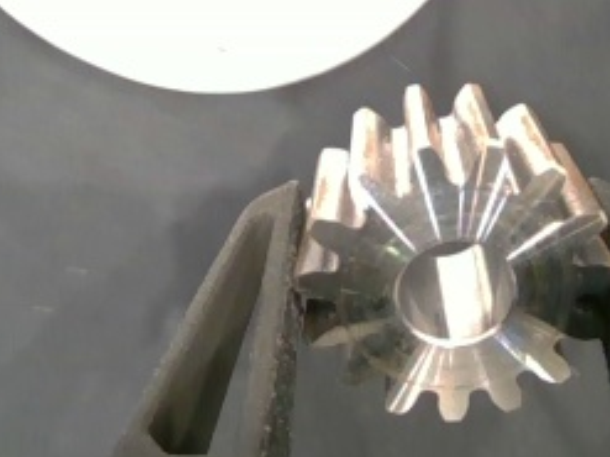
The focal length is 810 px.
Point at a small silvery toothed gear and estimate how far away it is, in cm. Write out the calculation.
Position in the image: (458, 255)
Edges: (388, 390), (516, 107)
Size in pixels = √((516 − 388)² + (390 − 107)²) = 311 px
Actual size ≈ 4.4 cm
Distance from the camera = focal length × actual size / size in pixels = 810 × 4.4 / 311 = 11.5 cm
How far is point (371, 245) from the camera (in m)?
0.104
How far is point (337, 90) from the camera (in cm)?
20.0
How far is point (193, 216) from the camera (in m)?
0.211
